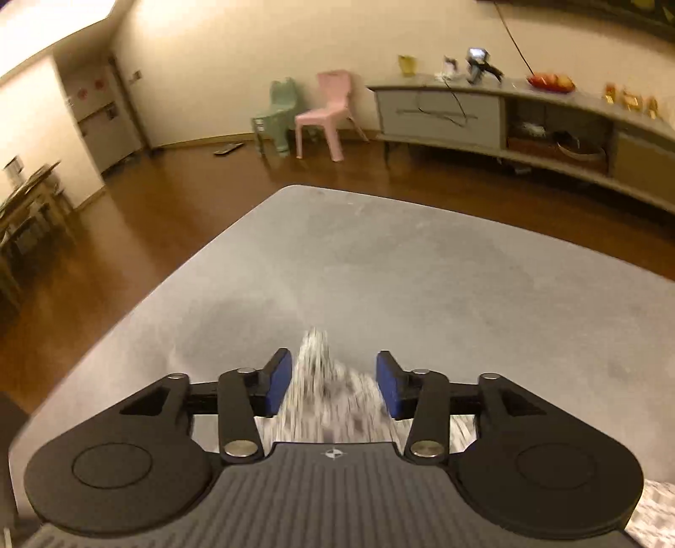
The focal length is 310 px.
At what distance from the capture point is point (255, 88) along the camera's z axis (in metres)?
2.088

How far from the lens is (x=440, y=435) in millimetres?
61

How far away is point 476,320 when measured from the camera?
0.272 m

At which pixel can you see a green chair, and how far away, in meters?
[276, 116], 1.839 meters

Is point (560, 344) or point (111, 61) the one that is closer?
point (560, 344)

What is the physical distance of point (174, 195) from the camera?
210.0 centimetres

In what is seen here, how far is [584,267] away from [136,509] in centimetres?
40.5

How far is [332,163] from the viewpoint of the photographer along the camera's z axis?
5.701ft

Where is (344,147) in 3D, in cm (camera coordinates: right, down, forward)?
(4.9, -87.7, 188.7)

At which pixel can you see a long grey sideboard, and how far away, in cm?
(506, 118), 102.3 cm

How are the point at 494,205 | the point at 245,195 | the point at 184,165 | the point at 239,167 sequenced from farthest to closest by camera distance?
the point at 184,165 > the point at 239,167 > the point at 245,195 > the point at 494,205

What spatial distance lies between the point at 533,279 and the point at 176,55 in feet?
11.557

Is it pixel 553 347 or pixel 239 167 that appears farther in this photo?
pixel 239 167

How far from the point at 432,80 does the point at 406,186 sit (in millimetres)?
525

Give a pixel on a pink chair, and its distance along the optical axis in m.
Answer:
(325, 114), 1.629 m

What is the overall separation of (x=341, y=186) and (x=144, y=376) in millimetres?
1385

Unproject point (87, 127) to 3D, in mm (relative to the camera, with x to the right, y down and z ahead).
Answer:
(-3720, -2367, 3204)

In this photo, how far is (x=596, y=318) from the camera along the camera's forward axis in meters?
0.236

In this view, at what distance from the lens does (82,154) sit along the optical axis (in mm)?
2848

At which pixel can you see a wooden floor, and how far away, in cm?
[148,211], 205.9 cm

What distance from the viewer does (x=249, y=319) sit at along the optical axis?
1.083ft
